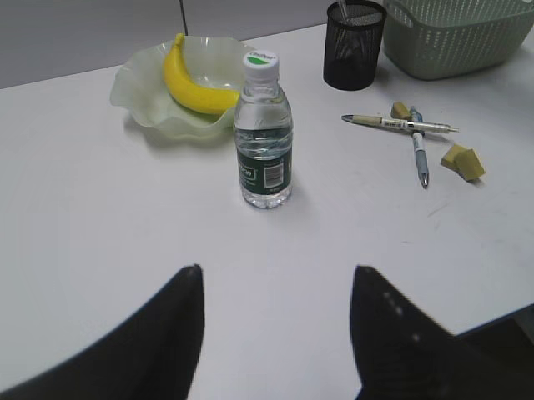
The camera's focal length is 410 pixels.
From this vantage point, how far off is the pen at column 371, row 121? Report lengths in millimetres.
537 mm

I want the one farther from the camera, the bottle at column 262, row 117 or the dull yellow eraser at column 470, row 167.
the dull yellow eraser

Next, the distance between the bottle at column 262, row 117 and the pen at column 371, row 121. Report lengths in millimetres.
221 mm

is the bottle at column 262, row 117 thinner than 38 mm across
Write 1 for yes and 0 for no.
0

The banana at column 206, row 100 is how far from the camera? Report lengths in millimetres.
537 mm

